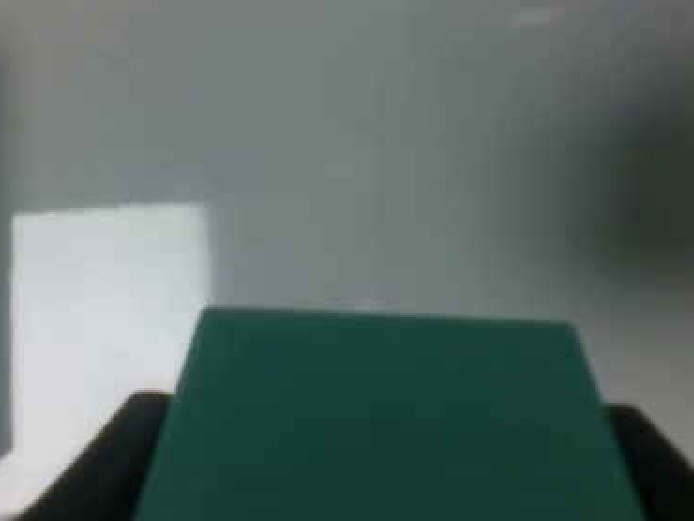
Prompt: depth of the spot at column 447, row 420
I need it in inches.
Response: About 4.1in

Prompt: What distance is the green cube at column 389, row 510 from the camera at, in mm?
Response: About 92mm

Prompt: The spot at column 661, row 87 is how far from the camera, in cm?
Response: About 19.6cm

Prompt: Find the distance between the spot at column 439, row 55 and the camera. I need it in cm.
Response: About 19.9cm

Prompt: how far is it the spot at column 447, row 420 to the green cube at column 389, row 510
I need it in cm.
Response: About 1.5cm

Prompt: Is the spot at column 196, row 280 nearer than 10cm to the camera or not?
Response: No

